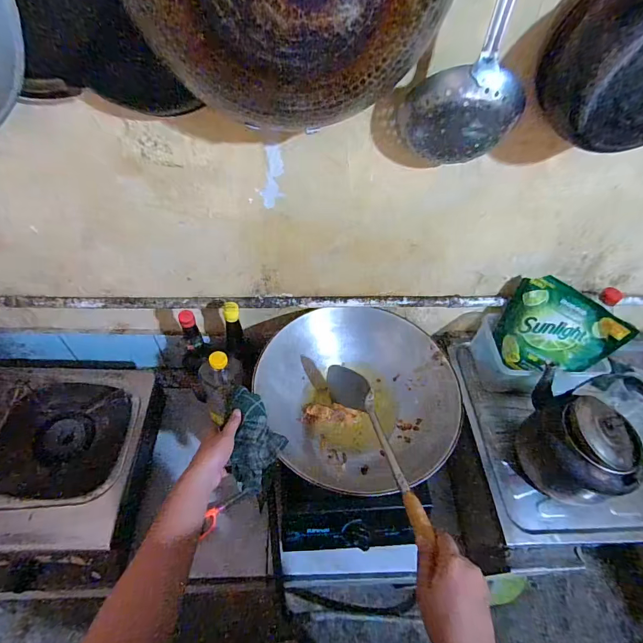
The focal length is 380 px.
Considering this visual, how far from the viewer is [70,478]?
26.86 inches

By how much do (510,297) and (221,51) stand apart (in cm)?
69.7

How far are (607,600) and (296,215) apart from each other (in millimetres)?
1639

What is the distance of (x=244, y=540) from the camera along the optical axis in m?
0.736

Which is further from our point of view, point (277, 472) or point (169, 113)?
point (277, 472)

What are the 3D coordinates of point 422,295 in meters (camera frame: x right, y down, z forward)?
(0.213, -0.052, 0.805)

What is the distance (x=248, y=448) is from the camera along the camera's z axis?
589 mm

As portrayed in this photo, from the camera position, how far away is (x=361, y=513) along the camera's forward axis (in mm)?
703

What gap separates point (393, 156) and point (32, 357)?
0.910m

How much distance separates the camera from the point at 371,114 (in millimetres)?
530

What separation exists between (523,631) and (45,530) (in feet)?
4.439

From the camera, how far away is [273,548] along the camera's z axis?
71.8 cm

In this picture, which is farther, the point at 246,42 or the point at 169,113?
the point at 169,113

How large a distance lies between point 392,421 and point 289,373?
0.745 feet

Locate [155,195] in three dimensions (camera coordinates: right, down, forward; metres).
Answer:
(-0.269, -0.203, 0.617)

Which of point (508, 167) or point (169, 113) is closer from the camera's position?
point (169, 113)

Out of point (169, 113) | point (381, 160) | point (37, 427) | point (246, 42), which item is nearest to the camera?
point (246, 42)

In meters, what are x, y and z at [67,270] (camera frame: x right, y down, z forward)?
(-0.487, -0.097, 0.725)

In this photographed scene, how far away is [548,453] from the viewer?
27.78 inches

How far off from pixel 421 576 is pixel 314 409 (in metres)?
0.383

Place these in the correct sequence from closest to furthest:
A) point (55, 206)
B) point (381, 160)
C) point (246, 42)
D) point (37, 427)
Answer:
point (246, 42) → point (381, 160) → point (55, 206) → point (37, 427)

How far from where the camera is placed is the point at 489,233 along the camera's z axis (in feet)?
2.338

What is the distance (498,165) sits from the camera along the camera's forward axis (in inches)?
23.75
